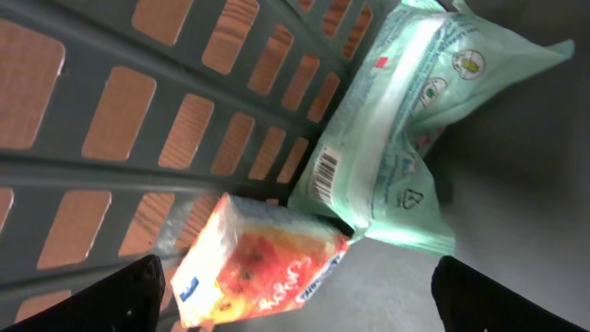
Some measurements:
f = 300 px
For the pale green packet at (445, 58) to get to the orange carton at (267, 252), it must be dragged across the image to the left.
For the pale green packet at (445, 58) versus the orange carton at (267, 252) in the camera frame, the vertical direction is up.
